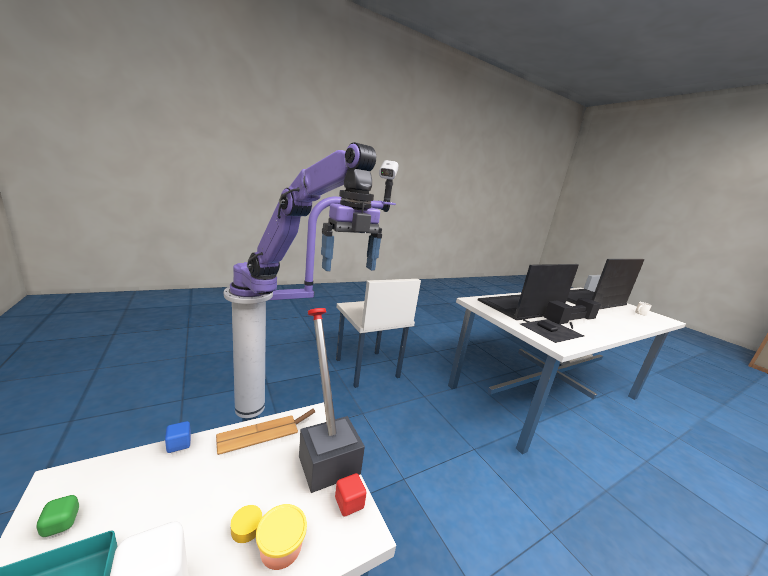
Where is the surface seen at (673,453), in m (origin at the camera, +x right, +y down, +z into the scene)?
(1.902, 1.087, 2.025)

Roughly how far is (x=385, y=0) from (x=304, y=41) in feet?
3.085

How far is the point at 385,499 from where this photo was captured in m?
1.473

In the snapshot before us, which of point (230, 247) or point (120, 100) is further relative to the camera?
point (230, 247)

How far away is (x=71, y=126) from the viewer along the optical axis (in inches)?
104.14

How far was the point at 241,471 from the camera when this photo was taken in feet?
2.649

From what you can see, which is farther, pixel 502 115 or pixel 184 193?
pixel 502 115

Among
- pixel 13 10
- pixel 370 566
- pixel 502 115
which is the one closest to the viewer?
pixel 370 566

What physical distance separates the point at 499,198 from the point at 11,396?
5891 millimetres

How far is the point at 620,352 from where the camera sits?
11.203ft

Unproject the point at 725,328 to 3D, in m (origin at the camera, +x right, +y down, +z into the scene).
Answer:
(4.683, 0.555, 4.227)

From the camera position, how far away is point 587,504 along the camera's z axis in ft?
5.215

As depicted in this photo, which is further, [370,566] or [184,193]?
[184,193]

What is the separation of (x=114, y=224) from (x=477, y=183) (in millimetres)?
4727

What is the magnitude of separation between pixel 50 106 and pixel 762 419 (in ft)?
21.058

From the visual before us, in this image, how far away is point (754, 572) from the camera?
1.379 meters

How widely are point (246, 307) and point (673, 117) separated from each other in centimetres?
648.3

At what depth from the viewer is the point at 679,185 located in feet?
14.981

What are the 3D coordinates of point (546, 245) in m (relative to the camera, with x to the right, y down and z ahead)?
(3.370, -0.881, 6.393)

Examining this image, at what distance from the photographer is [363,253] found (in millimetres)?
4438

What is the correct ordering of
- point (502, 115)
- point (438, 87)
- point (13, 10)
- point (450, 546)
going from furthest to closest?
1. point (502, 115)
2. point (438, 87)
3. point (13, 10)
4. point (450, 546)

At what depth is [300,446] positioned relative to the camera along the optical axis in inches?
33.33

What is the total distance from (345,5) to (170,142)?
2333 millimetres
